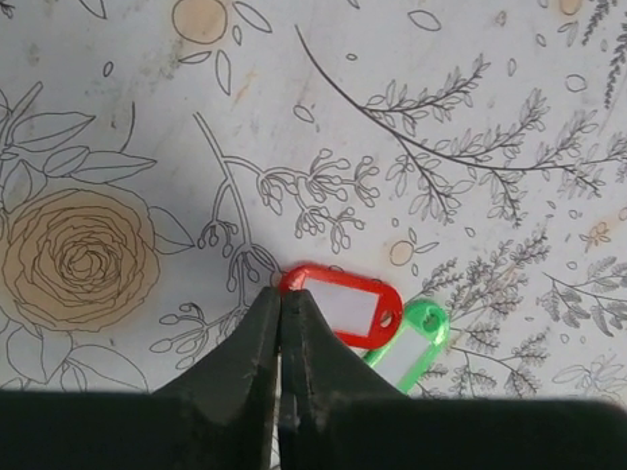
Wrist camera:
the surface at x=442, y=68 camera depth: 15.2cm
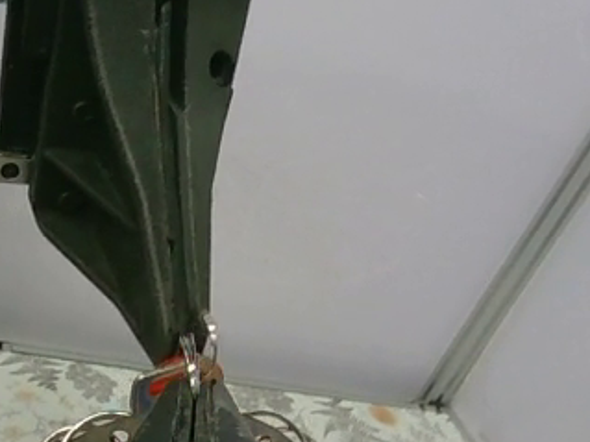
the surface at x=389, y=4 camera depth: 79.7cm
